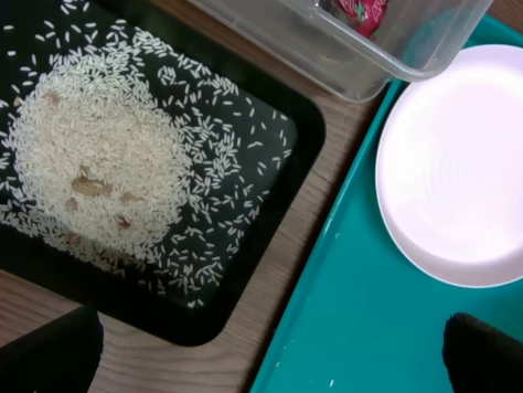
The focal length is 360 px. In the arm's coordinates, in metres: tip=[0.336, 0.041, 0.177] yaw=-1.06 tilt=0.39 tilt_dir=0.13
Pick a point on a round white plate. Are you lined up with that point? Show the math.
Round white plate: pixel (488, 152)
Spot straight below the gripper: (237, 220)
Offset right in the picture ~ 0.204 m
Offset up in the picture ~ 0.054 m
Picture right, in the arm's axes = (cos(yaw), sin(yaw)) = (cos(-1.06), sin(-1.06)) = (0.489, -0.872)
Picture up, in the arm's axes = (-sin(yaw), cos(yaw)) = (0.872, 0.489)
Move = offset right * picture right + offset up * picture up = 0.204 * (0.489, -0.872) + 0.054 * (0.872, 0.489) = (0.147, -0.151) m
New position = tip + move = (0.336, 0.041) + (0.147, -0.151) = (0.483, -0.110) m
Length of the move = sqrt(0.147**2 + (-0.151)**2) = 0.211 m
Lined up (within 0.02 m)? 0.211 >= 0.02, so no
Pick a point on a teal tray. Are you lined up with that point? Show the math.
Teal tray: pixel (355, 347)
Spot straight below the gripper: (237, 220)
Offset right in the picture ~ 0.099 m
Offset up in the picture ~ -0.109 m
Picture right, in the arm's axes = (cos(yaw), sin(yaw)) = (cos(-1.06), sin(-1.06)) = (0.489, -0.872)
Picture up, in the arm's axes = (-sin(yaw), cos(yaw)) = (0.872, 0.489)
Move = offset right * picture right + offset up * picture up = 0.099 * (0.489, -0.872) + (-0.109) * (0.872, 0.489) = (-0.047, -0.140) m
New position = tip + move = (0.336, 0.041) + (-0.047, -0.140) = (0.289, -0.099) m
Length of the move = sqrt((-0.047)**2 + (-0.140)**2) = 0.148 m
Lined up (within 0.02 m)? 0.148 >= 0.02, so no
